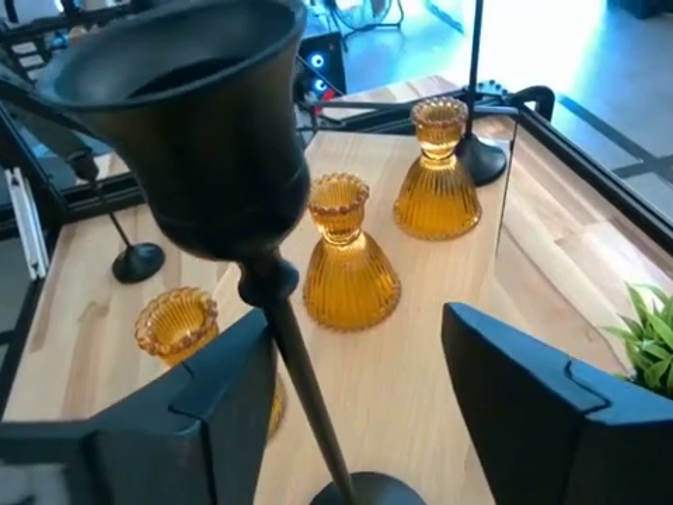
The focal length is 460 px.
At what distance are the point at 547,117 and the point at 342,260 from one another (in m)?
0.60

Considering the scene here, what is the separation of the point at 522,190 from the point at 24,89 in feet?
2.13

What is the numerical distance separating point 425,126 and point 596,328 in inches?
11.11

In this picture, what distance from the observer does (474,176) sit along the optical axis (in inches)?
15.40

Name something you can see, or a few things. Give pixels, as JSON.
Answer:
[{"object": "stem", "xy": [300, 386]}]

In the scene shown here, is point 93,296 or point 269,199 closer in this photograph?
point 269,199

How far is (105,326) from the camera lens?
52.8 cm

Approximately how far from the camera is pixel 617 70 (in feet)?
8.36

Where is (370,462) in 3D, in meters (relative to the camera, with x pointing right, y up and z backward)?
(0.018, -0.110, -0.240)

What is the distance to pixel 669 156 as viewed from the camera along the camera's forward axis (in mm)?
1972

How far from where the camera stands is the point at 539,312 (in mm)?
472

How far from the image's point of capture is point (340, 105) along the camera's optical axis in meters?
0.78

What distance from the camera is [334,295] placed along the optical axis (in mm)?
300

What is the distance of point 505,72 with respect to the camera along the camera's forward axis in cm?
269.8

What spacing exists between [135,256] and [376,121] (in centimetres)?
42.5

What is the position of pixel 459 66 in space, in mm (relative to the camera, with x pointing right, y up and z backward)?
(760, 1153, -2844)

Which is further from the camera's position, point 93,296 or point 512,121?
point 512,121

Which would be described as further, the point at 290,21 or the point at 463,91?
the point at 463,91
